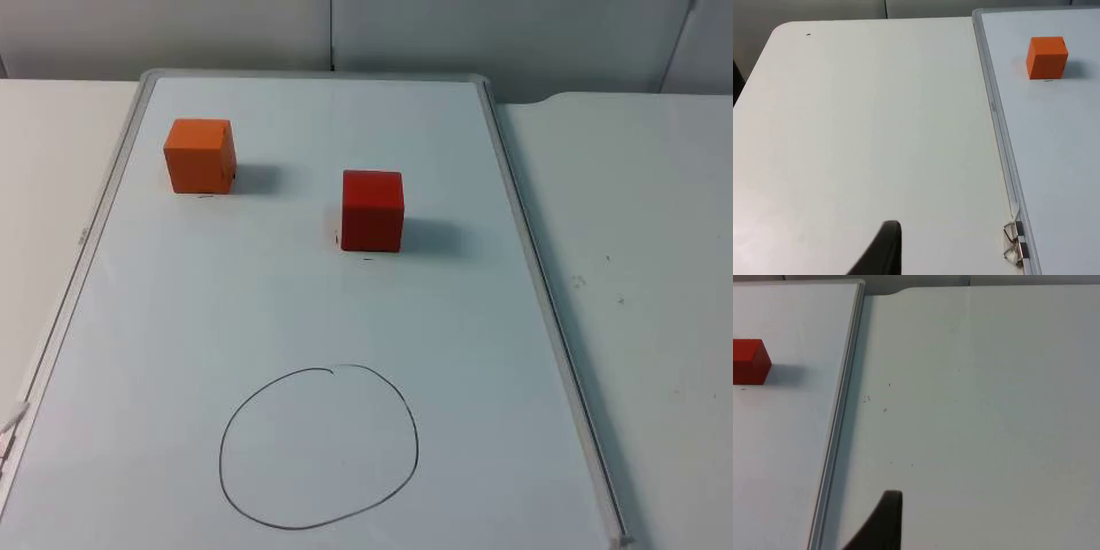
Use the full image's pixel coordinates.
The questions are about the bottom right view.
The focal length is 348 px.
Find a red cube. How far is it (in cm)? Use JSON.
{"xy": [750, 361], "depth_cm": 50.2}
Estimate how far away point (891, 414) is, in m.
0.509
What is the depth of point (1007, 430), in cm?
48.3
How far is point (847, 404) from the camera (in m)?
0.525
